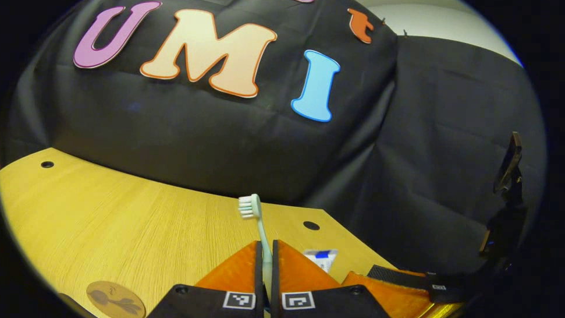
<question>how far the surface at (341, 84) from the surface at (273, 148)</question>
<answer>38.0 cm</answer>
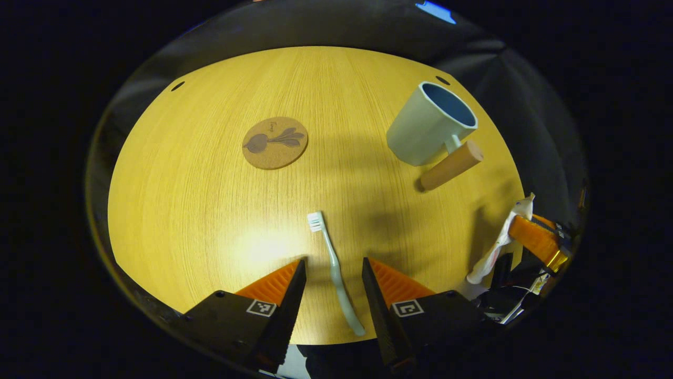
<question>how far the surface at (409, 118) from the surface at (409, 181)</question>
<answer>9.2 cm</answer>
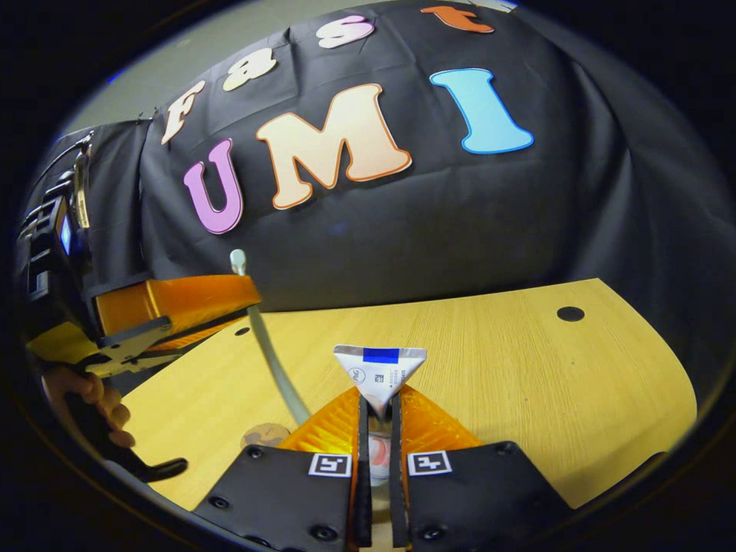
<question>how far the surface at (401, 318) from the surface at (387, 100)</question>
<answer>55.3 cm</answer>
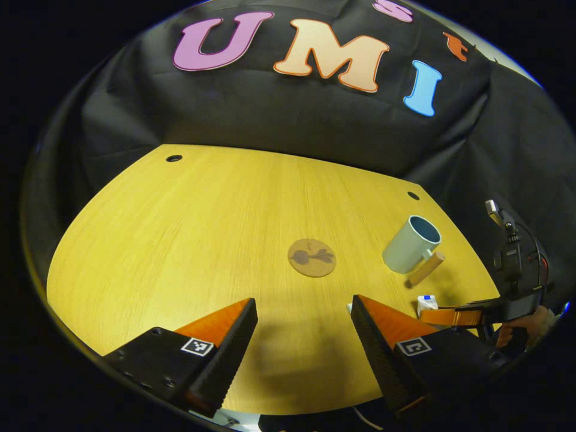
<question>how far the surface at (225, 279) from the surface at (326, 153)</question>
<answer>58.0 cm</answer>
